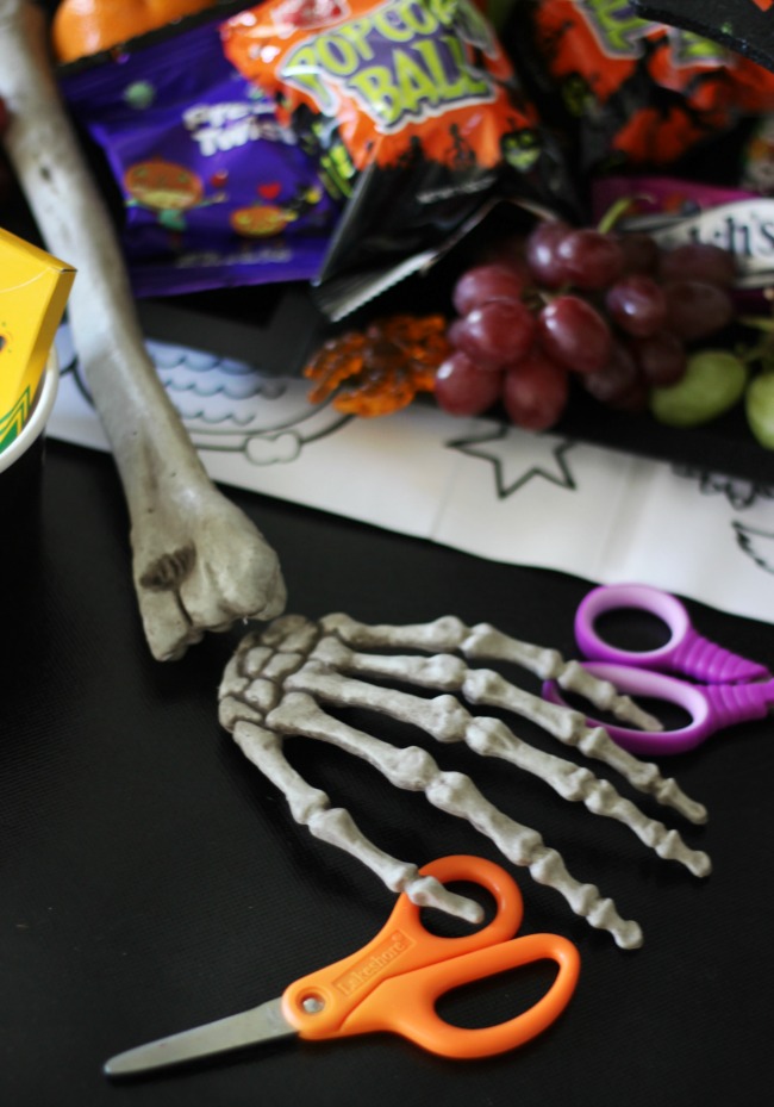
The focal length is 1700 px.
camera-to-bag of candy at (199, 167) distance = 57.1 cm
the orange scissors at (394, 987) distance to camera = 40.5 cm
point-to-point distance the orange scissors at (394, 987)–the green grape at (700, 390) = 22.3 cm
